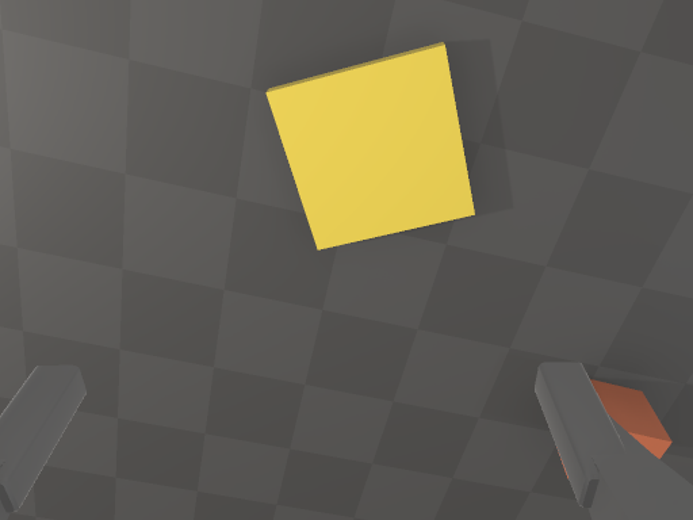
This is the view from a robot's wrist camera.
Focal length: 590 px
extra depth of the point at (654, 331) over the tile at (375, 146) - 0.052 m
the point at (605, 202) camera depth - 0.300 m
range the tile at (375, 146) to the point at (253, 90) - 0.063 m
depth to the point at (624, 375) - 0.350 m
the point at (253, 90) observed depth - 0.281 m
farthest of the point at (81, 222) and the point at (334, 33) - the point at (81, 222)
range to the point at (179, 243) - 0.321 m
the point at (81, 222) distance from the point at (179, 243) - 0.051 m
